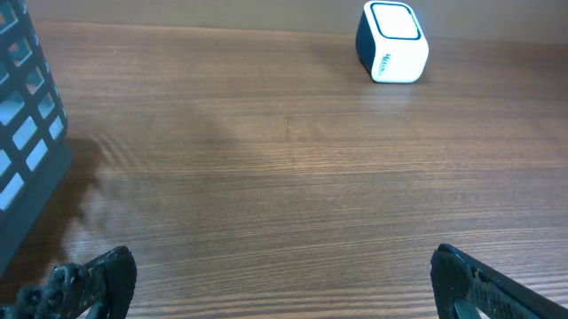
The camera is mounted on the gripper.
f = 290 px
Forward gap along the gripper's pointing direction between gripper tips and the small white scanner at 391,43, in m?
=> Approx. 0.394 m.
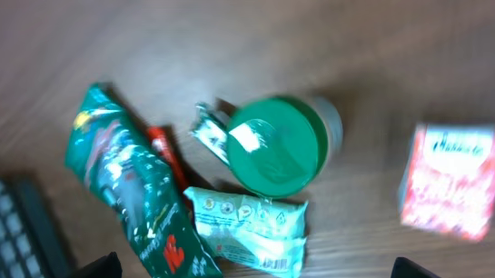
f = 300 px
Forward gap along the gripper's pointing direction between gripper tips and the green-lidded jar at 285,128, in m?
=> Approx. 0.103 m.
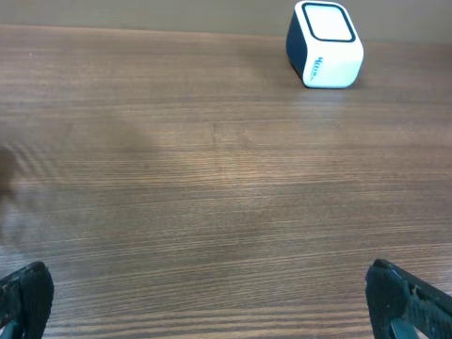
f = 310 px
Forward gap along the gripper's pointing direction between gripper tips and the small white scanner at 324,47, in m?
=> Approx. 0.392 m.
